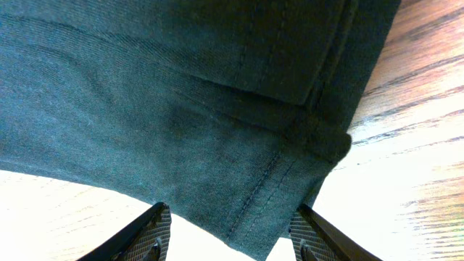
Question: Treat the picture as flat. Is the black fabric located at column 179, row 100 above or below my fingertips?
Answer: The black fabric located at column 179, row 100 appears above the fingertips in the picture.

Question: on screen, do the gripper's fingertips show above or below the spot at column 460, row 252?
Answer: The gripper's fingertips appear above the spot at column 460, row 252 in the picture.

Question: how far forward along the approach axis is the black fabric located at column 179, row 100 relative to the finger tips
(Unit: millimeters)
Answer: Depth-wise, along the approach, the black fabric located at column 179, row 100 lies in front of the fingers by 10 millimeters.

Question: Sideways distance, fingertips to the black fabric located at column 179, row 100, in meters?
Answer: The lateral move that lines the hand up with the black fabric located at column 179, row 100 is 0.018 meters to the left.

